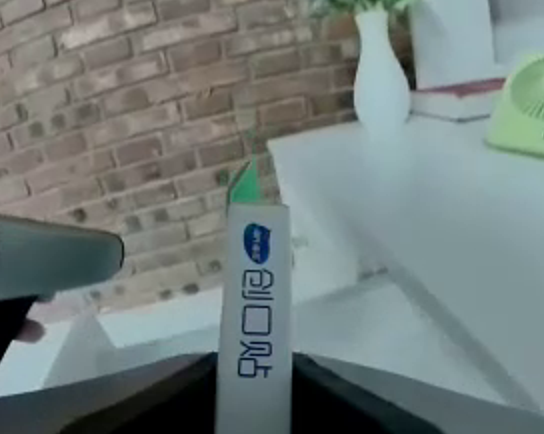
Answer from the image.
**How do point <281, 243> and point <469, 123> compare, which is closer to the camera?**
point <281, 243>

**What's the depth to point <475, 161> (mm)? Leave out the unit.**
305

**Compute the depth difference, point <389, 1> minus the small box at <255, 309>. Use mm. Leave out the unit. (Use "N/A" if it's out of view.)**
339

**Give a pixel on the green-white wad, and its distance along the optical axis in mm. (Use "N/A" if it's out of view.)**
N/A

